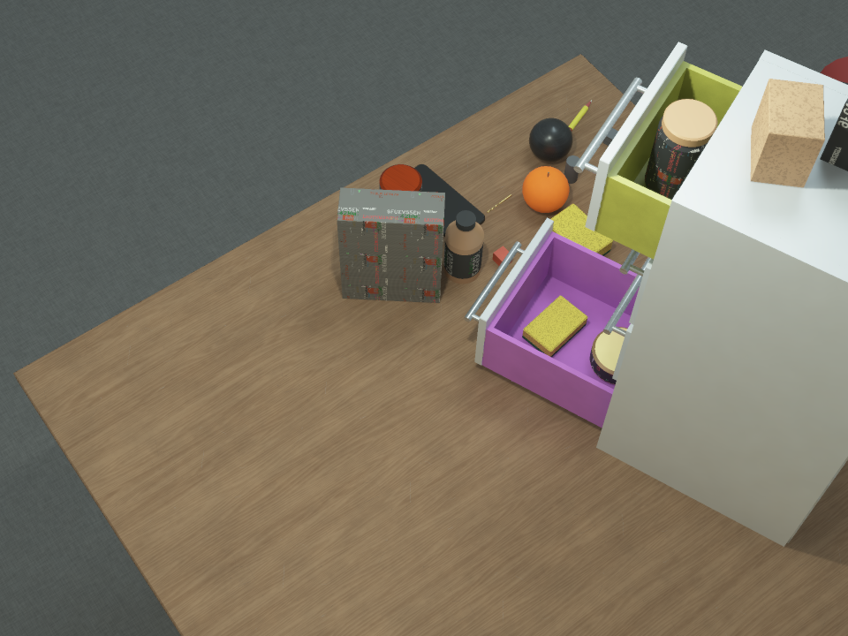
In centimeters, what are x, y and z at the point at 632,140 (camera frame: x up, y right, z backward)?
(20.1, 23.6, -144.4)

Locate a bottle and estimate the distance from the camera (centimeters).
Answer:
(463,248), 192.8 centimeters

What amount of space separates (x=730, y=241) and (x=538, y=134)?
2.577ft

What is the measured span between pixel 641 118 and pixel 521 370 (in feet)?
1.734

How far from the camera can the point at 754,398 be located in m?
1.549

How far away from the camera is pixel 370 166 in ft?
10.737

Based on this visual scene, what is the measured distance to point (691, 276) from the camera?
1431 mm

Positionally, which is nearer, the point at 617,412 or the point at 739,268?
the point at 739,268

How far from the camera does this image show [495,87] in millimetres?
3419

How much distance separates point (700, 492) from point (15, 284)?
189.8 centimetres

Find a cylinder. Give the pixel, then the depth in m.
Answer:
(569, 169), 2.086 m

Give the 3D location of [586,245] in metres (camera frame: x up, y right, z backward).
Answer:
(0.115, 0.258, -2.014)

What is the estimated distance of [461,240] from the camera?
1.922m

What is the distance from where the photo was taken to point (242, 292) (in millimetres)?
1994

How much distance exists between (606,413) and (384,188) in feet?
1.582

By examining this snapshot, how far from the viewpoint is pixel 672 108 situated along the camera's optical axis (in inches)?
56.91

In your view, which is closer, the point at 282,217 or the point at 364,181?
the point at 364,181

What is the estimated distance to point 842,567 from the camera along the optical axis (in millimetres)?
1776

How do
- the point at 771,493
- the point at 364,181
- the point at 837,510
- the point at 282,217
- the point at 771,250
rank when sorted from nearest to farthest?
the point at 771,250 → the point at 771,493 → the point at 837,510 → the point at 364,181 → the point at 282,217
